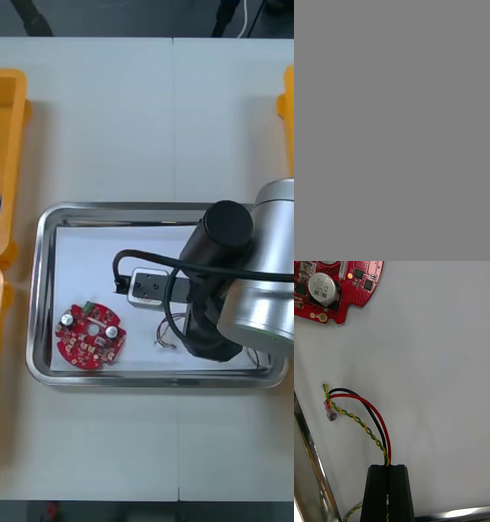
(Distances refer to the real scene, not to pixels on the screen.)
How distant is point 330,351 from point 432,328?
7.9cm

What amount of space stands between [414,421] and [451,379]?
46 millimetres

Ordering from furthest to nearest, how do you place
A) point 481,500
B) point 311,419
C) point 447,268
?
point 481,500 > point 311,419 > point 447,268

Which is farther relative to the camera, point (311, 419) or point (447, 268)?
point (311, 419)

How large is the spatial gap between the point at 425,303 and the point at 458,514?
0.648 feet

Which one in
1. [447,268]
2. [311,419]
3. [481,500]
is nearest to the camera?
[447,268]

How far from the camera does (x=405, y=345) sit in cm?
12.2

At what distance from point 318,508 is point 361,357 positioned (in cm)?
14.2

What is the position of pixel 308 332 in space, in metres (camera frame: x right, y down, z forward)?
(-0.060, -0.044, 0.120)

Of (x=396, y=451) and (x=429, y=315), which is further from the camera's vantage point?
(x=396, y=451)

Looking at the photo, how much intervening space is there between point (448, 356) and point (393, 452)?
0.095 metres

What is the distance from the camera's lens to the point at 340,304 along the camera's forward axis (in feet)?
0.367

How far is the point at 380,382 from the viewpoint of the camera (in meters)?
0.129

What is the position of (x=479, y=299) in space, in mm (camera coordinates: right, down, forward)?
(66, -66, 114)

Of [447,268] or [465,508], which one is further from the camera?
[465,508]

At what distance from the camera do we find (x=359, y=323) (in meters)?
0.119

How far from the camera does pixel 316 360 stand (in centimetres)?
12.5

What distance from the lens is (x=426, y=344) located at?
0.122 metres

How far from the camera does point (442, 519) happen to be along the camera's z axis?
0.160 meters

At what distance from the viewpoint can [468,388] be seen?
5.12 inches

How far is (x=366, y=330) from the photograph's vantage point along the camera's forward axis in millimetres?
120

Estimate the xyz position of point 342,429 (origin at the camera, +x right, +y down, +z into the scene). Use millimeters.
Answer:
(-40, 33, 140)

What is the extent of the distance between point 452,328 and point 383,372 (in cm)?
6.1
